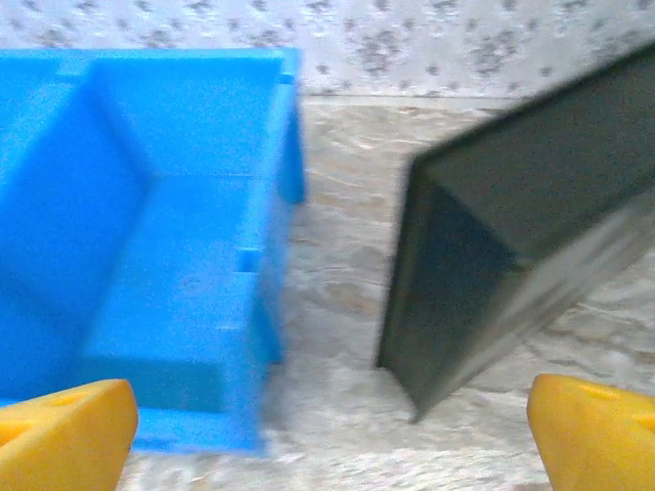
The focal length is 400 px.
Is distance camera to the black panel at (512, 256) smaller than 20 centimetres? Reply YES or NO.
YES.
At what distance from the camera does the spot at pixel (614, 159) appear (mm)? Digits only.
110
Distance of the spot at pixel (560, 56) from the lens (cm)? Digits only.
39.5
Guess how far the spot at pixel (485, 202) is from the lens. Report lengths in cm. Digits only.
10.3
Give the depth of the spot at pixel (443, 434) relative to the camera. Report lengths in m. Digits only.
0.232
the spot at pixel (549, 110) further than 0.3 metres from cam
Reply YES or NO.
NO.
